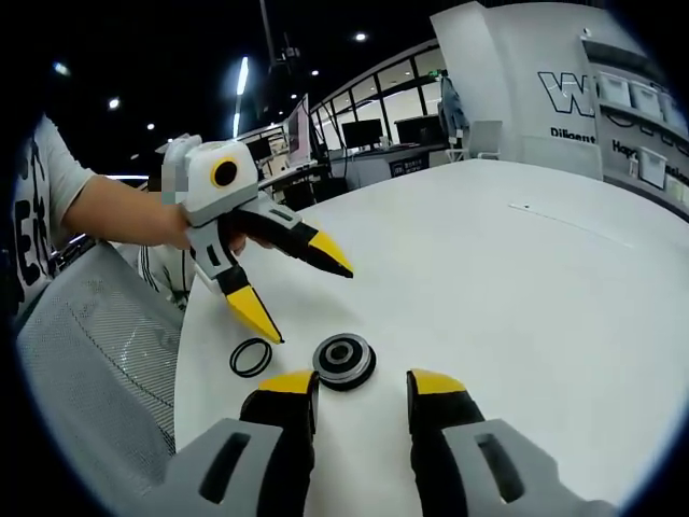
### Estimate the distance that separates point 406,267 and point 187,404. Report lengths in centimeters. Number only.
27.6

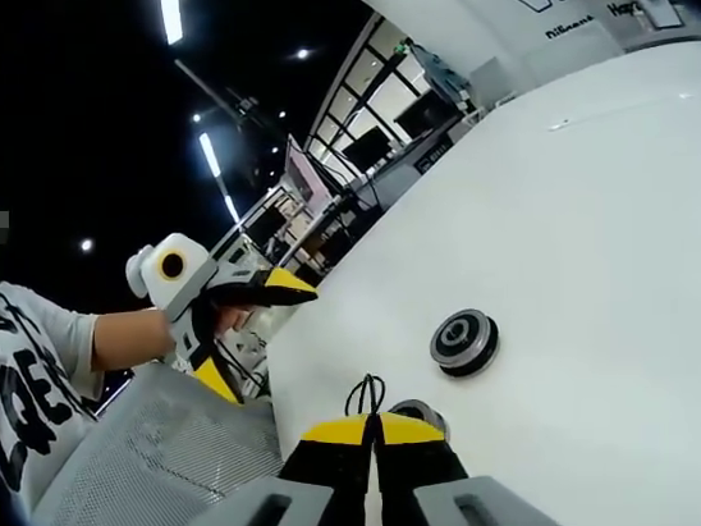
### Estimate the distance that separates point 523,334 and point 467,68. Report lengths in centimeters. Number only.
251.6

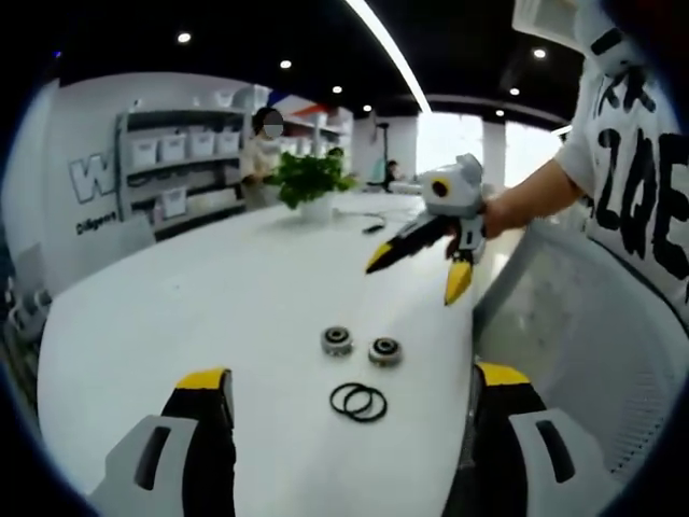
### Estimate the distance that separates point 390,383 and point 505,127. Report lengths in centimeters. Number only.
569.5

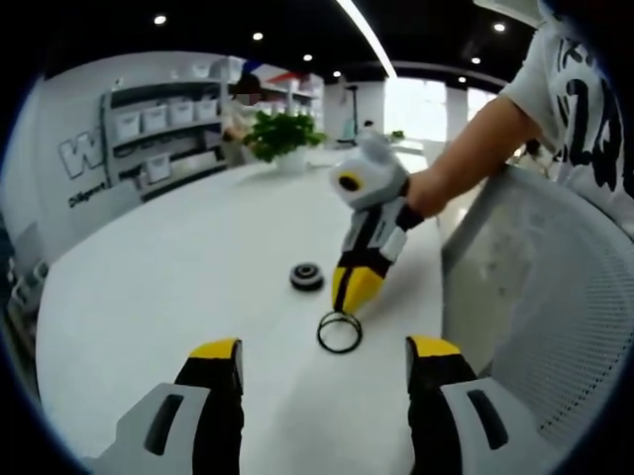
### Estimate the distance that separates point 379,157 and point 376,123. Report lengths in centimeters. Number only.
525.2

